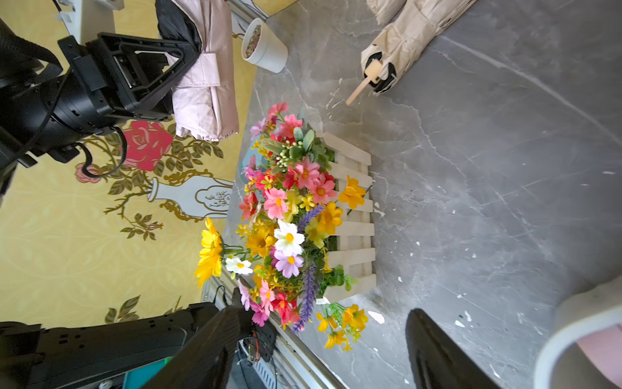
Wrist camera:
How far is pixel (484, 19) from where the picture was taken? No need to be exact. 28 centimetres
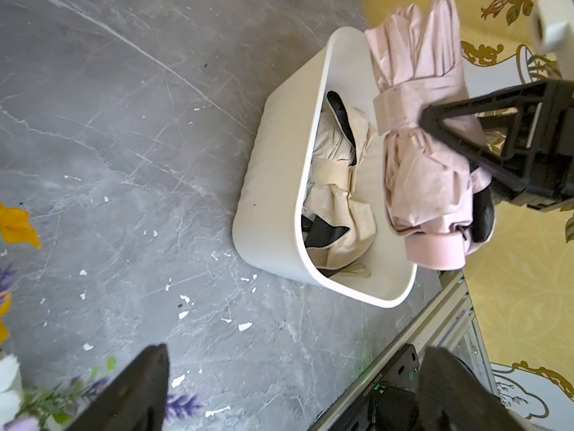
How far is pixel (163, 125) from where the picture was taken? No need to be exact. 34 centimetres
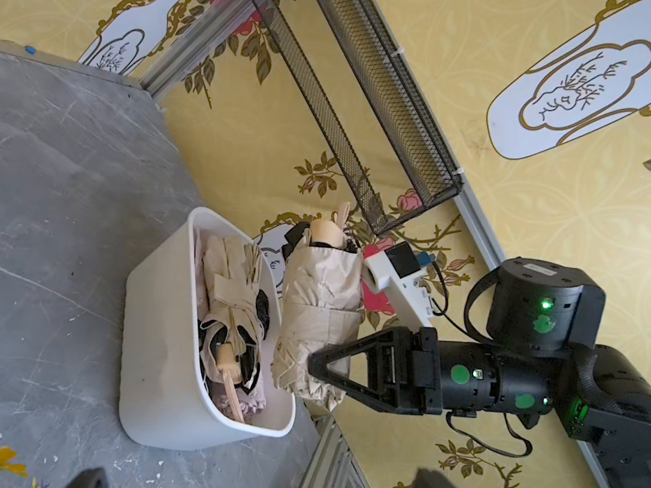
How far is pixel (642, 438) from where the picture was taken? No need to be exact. 33 centimetres
